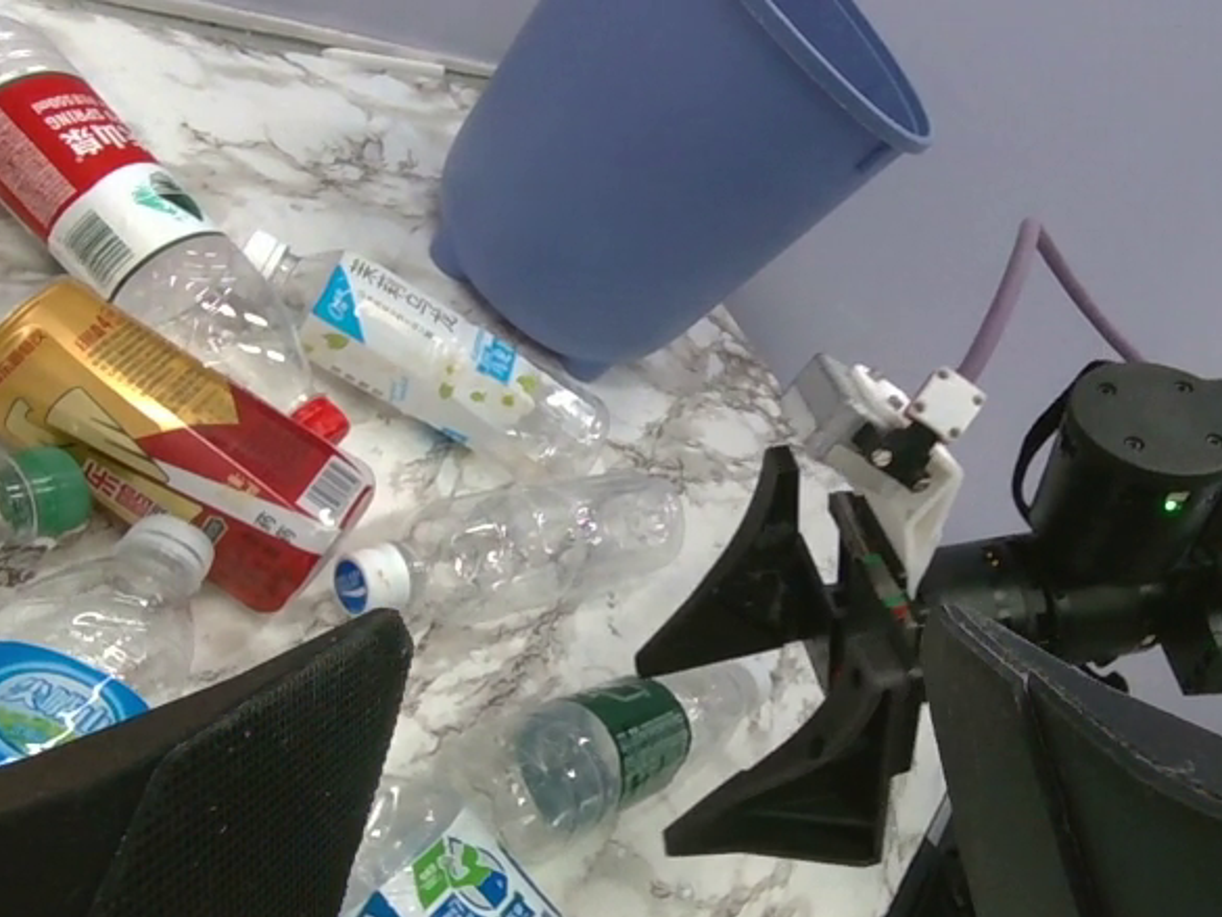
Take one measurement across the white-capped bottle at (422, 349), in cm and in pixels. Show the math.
Actual size ~ 6.0 cm
Endpoints: (390, 404), (447, 307)
Apparent size = sqrt((447 - 390)**2 + (404 - 307)**2) = 113 px
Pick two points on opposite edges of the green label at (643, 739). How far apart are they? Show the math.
Actual size ~ 5.5 cm
Endpoints: (617, 684), (666, 786)
Apparent size = sqrt((666 - 617)**2 + (786 - 684)**2) = 113 px
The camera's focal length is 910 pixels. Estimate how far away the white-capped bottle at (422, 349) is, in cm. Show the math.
Depth = focal length * actual size / apparent size = 910 * 6.0 / 113 = 48.3 cm
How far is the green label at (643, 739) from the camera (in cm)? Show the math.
Depth = focal length * actual size / apparent size = 910 * 5.5 / 113 = 44.3 cm
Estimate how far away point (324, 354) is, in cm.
46.1
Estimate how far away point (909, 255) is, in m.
0.826
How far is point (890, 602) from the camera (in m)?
0.306
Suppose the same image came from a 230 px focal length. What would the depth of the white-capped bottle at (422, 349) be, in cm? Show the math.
Depth = focal length * actual size / apparent size = 230 * 6.0 / 113 = 12.2 cm
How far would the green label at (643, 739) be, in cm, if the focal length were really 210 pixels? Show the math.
Depth = focal length * actual size / apparent size = 210 * 5.5 / 113 = 10.2 cm
